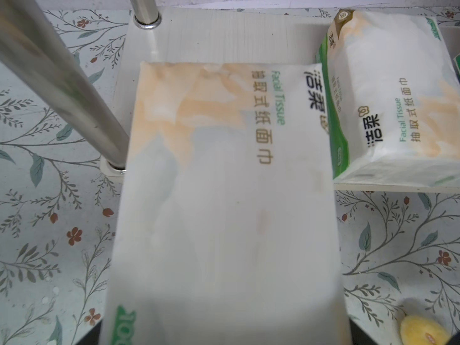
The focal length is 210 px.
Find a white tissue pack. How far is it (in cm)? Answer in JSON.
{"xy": [225, 195], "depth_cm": 7.1}
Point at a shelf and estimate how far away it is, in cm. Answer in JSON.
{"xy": [221, 35], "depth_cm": 22.8}
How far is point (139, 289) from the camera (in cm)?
6.1
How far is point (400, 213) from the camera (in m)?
0.246
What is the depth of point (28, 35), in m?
0.083
